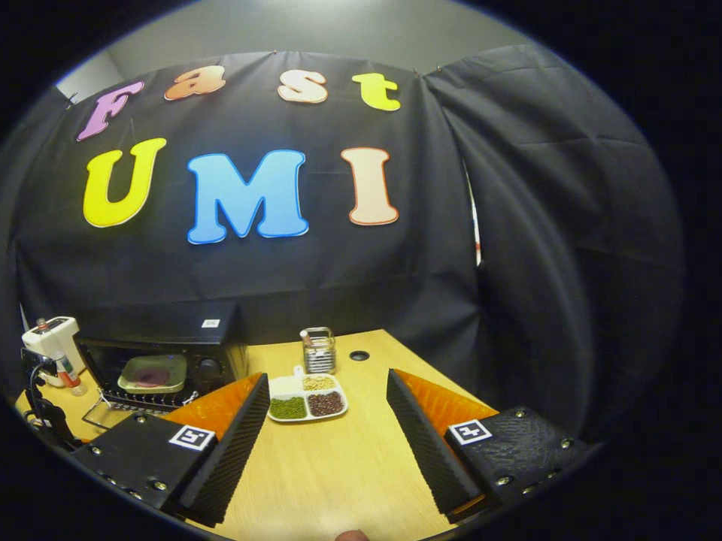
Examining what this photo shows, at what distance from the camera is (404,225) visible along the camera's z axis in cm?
76.6

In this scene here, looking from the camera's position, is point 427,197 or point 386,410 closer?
point 386,410

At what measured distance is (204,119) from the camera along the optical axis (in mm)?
489

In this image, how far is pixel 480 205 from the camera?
0.776 metres

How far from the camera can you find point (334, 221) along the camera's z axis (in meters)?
0.678

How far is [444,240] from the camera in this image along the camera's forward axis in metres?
0.801

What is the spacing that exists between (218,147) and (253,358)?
697 millimetres

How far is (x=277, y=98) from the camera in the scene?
0.571m

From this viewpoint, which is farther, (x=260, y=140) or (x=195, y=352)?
(x=260, y=140)

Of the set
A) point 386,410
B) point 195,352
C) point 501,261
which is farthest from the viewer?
point 501,261

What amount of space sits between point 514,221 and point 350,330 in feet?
2.231

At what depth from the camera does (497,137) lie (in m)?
0.651

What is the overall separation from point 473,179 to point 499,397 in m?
0.933

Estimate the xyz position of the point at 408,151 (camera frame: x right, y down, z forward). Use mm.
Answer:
(185, -481, 756)

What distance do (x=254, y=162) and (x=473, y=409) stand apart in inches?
28.82

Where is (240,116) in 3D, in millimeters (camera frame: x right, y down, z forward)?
(-350, -562, 533)

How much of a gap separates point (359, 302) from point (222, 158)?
2.125ft

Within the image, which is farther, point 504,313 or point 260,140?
point 504,313

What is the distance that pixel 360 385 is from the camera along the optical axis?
464 mm

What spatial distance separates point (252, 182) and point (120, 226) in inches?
17.64

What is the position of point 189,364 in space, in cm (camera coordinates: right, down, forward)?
(-25.8, 16.6, 27.2)

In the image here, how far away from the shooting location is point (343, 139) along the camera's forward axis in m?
0.667

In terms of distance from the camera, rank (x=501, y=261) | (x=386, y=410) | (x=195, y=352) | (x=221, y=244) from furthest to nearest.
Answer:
(x=501, y=261), (x=221, y=244), (x=386, y=410), (x=195, y=352)
